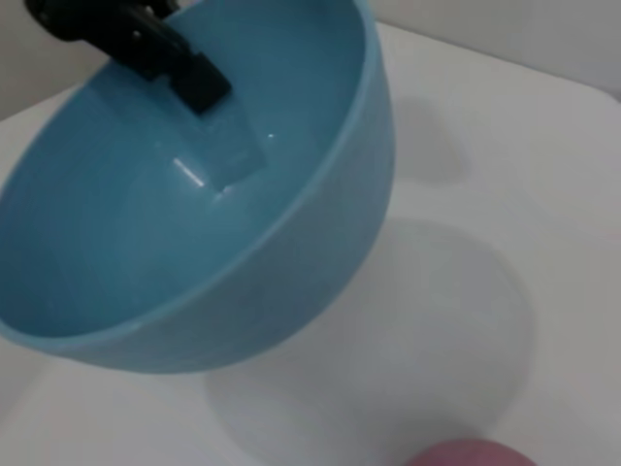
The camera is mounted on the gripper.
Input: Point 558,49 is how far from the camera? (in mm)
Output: 420
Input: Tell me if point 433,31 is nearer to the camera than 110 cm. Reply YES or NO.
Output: YES
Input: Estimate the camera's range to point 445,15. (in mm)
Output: 475
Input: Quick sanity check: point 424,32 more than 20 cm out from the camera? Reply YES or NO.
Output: YES
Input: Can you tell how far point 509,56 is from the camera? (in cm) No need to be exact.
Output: 45
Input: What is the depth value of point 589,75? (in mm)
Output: 413
